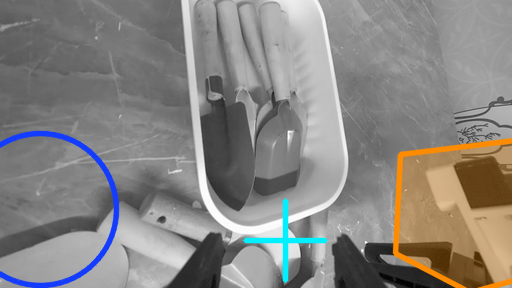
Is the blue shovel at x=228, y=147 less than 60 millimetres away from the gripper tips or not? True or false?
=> false
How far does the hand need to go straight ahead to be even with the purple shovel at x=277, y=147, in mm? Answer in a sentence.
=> The forward offset of the purple shovel at x=277, y=147 from the gripper's fingertips along the tool axis is 141 millimetres.
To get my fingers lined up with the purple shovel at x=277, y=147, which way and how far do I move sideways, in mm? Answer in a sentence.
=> The lateral shift required before the jaws line up with the purple shovel at x=277, y=147 is 6 millimetres right.
